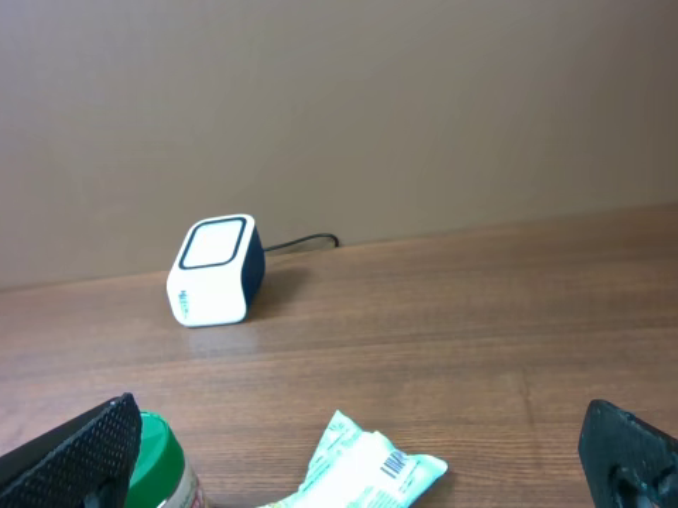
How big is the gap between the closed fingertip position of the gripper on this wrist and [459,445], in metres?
0.246

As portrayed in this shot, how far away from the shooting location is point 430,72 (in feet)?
1.748

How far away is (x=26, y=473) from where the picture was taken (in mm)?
66

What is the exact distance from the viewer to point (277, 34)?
0.538 metres

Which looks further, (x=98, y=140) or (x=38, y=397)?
(x=98, y=140)

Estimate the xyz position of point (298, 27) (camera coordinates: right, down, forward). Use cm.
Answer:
(-4.6, -26.3, 53.1)

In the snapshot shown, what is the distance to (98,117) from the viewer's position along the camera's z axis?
618mm

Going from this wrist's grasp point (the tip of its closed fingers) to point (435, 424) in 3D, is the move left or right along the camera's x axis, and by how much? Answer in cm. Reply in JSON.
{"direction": "right", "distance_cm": 6.6}

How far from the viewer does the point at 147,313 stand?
1.942 feet

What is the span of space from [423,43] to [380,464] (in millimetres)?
449

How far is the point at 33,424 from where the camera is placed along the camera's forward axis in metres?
0.434

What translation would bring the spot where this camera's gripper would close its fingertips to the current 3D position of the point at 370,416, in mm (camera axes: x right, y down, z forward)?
(20, 90, 255)

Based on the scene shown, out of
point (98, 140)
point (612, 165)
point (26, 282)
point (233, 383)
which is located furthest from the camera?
point (26, 282)

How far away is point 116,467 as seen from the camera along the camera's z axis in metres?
0.088

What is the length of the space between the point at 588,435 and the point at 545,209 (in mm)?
553

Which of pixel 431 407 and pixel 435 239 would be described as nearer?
pixel 431 407

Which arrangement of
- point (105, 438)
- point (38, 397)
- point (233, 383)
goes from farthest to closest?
point (38, 397)
point (233, 383)
point (105, 438)

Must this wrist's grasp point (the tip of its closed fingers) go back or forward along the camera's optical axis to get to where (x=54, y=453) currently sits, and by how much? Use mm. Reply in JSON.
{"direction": "back", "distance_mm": 24}

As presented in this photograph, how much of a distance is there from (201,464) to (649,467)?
336 mm

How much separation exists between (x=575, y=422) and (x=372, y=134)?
0.399 meters

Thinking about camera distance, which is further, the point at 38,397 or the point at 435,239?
the point at 435,239

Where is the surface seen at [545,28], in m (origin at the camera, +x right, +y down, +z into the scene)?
(0.230, -0.250, 0.493)

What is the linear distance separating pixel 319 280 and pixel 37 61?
45.4cm

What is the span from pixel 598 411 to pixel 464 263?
1.505ft

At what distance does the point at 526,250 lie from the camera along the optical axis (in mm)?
530

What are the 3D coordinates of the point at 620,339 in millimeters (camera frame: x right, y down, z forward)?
(231, 70, 363)

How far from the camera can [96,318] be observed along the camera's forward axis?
611 mm
